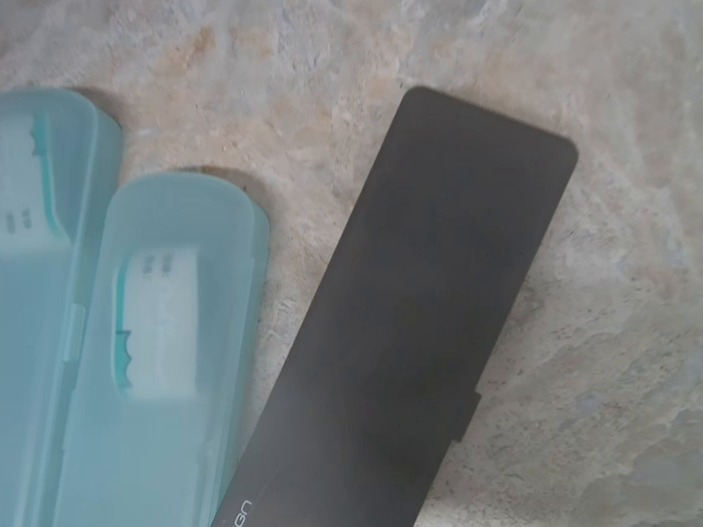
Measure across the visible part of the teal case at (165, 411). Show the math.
True size ≈ 7.8 cm
Opposite edges: (74, 396), (238, 424)
Size in pixels = √((238 - 74)² + (424 - 396)²) = 166 px
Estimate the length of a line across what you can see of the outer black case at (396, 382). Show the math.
True size ≈ 7.3 cm
Opposite edges: (296, 337), (471, 416)
Size in pixels = √((471 - 296)² + (416 - 337)²) = 192 px
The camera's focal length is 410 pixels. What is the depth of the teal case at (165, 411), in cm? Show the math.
Depth = focal length · true size / size in pixels = 410 · 7.8 / 166 = 19.3 cm
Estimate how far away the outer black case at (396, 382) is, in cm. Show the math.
Depth = focal length · true size / size in pixels = 410 · 7.3 / 192 = 15.6 cm
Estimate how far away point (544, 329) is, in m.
0.17
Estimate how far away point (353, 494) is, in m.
0.16
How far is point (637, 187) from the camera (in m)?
0.17
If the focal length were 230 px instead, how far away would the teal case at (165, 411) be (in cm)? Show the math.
Depth = focal length · true size / size in pixels = 230 · 7.8 / 166 = 10.8 cm
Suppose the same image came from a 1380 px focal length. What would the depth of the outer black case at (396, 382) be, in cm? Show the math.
Depth = focal length · true size / size in pixels = 1380 · 7.3 / 192 = 52.5 cm
